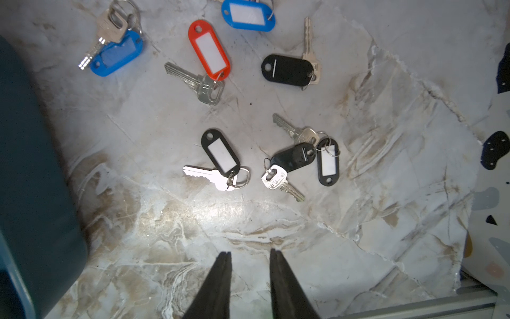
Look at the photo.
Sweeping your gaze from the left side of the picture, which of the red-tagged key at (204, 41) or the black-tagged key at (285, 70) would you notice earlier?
The red-tagged key

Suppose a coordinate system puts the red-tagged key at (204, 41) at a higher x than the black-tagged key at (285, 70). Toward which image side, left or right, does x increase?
Left

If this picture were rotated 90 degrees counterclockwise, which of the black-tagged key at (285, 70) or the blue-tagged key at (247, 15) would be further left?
The blue-tagged key

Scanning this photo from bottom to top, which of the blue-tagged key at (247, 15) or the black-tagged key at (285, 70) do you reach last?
The blue-tagged key

